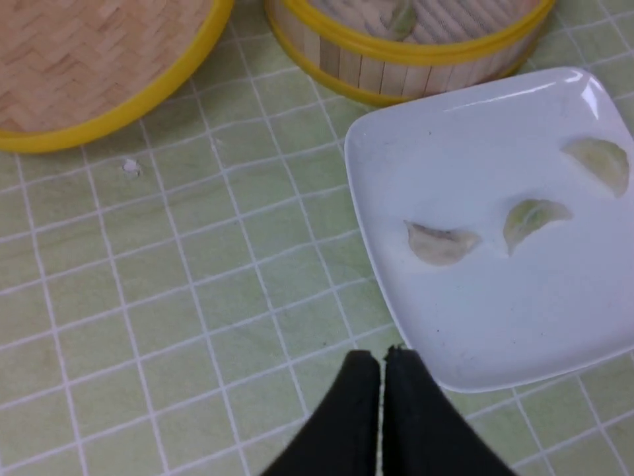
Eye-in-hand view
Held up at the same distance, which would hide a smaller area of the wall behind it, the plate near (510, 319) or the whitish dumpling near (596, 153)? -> The whitish dumpling.
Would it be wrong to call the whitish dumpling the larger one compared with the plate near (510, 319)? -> Yes.
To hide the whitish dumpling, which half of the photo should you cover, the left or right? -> Right.
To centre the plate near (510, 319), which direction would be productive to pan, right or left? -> Right.
